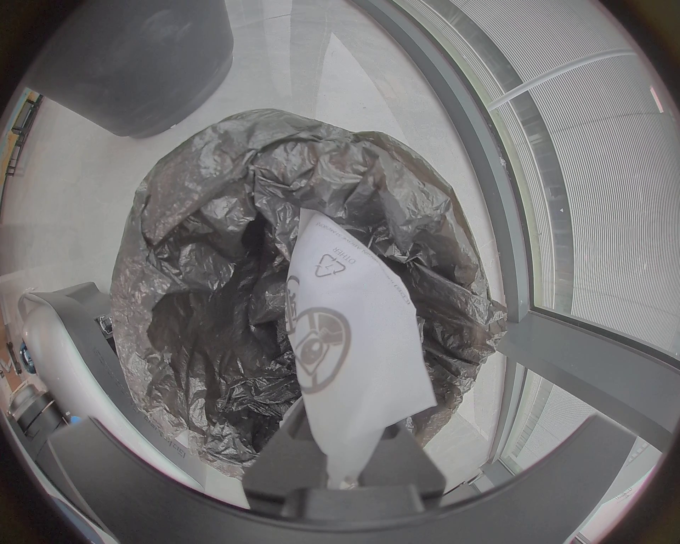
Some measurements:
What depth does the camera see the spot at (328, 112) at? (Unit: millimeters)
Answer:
256
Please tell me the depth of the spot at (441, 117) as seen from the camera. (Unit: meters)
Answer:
0.290
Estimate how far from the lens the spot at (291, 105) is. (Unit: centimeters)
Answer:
24.8
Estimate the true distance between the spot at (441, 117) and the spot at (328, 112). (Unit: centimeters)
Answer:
25.1
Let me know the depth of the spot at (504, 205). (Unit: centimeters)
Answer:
30.5
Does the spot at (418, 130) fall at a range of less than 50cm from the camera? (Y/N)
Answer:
Y
